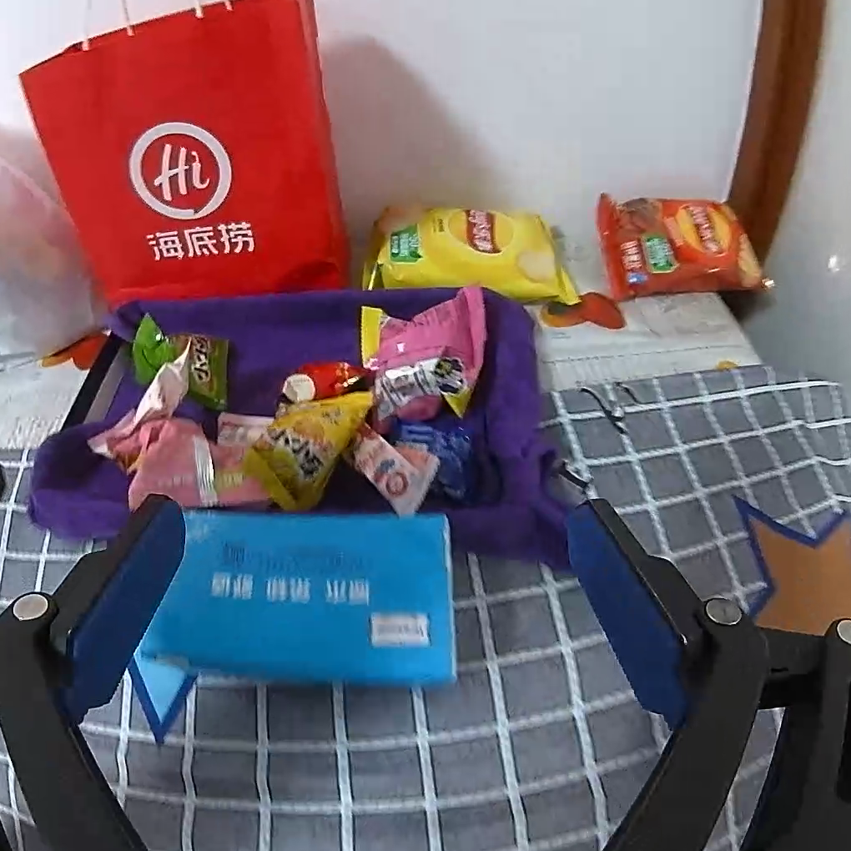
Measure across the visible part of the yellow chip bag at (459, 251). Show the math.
Physical size ≈ 17.2 cm
Edge pixels: (373, 245), (555, 259)
Size in pixels = sqrt((555 - 373)^2 + (259 - 245)^2) = 183 px
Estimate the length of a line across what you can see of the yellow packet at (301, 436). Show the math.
Physical size ≈ 4.5 cm
Edge pixels: (274, 421), (338, 457)
Size in pixels = sqrt((338 - 274)^2 + (457 - 421)^2) = 73 px
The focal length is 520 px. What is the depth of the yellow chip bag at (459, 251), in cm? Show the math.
Depth = focal length * physical size / size in pixels = 520 * 17.2 / 183 = 48.9 cm
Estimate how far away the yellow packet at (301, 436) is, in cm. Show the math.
Depth = focal length * physical size / size in pixels = 520 * 4.5 / 73 = 32.1 cm
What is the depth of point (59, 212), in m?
0.41
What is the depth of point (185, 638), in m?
0.22
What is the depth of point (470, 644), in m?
0.26
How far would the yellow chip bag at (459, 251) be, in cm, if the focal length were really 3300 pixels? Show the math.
Depth = focal length * physical size / size in pixels = 3300 * 17.2 / 183 = 310.2 cm
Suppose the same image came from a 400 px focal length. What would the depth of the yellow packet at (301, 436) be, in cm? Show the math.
Depth = focal length * physical size / size in pixels = 400 * 4.5 / 73 = 24.7 cm
